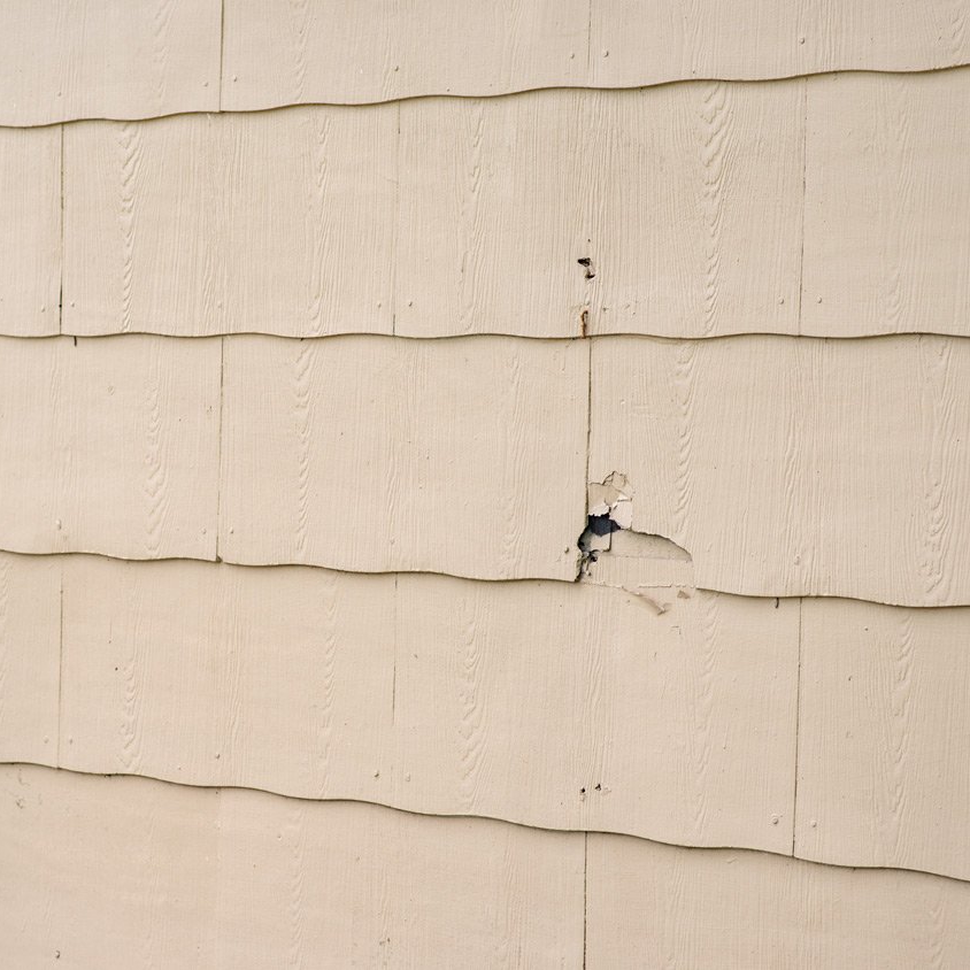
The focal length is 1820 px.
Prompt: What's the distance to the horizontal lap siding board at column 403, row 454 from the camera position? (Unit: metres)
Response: approximately 2.18 m

